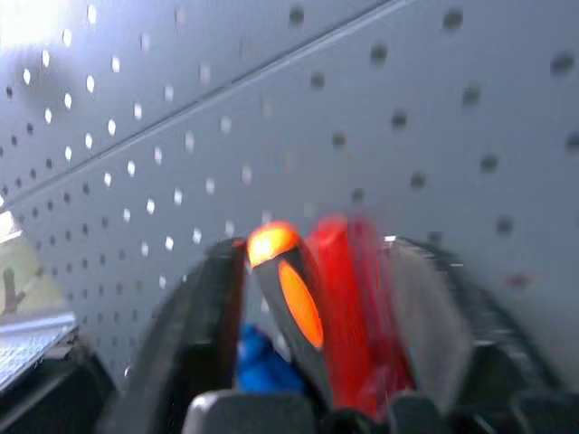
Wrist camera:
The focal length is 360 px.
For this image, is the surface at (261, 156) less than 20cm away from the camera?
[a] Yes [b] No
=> [a] Yes
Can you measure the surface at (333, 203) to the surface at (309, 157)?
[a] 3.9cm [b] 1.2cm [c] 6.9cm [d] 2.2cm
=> [d] 2.2cm
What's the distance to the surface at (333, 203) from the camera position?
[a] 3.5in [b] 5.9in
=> [b] 5.9in
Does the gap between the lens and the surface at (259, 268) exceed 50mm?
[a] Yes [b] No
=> [a] Yes
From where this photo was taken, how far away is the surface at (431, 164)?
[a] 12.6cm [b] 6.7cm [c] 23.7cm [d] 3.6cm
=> [a] 12.6cm
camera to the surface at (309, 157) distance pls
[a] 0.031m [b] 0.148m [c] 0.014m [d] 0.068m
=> [b] 0.148m
